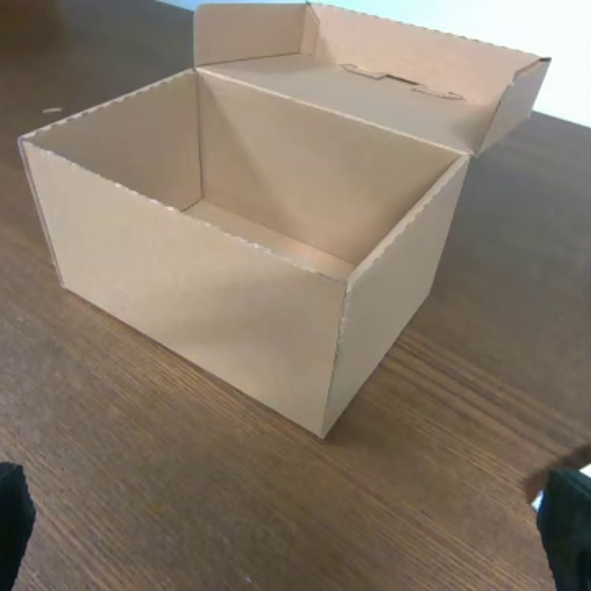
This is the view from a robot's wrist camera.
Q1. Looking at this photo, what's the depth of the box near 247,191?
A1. 15.2 inches

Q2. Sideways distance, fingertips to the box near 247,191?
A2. 1.2 inches left

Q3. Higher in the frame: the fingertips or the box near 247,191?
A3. the box near 247,191

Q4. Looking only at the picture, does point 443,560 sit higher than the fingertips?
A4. no

